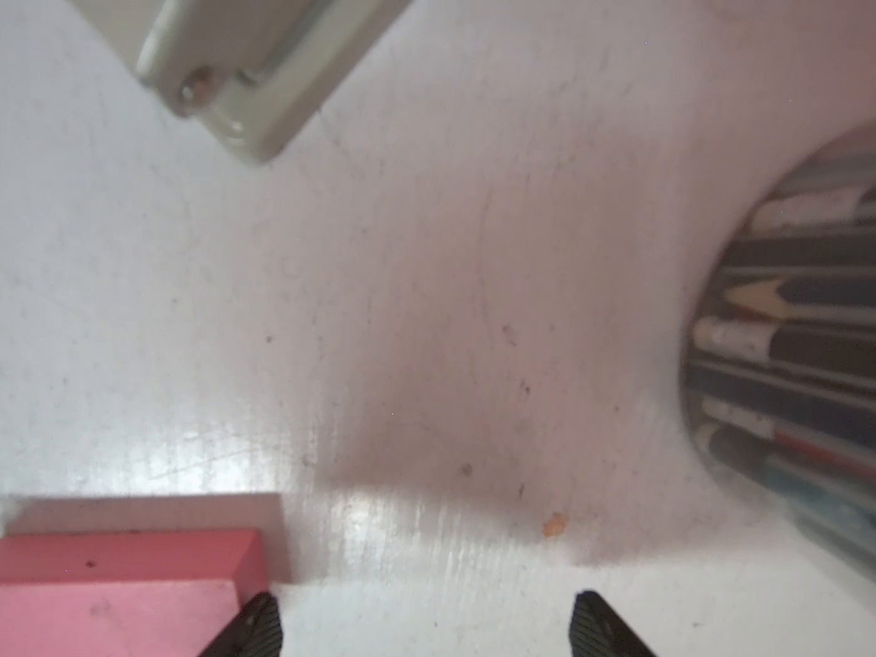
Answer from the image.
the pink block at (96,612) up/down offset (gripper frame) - Up 1 centimeter
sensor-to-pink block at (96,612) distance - 9 centimeters
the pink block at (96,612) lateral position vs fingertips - Left 7 centimeters
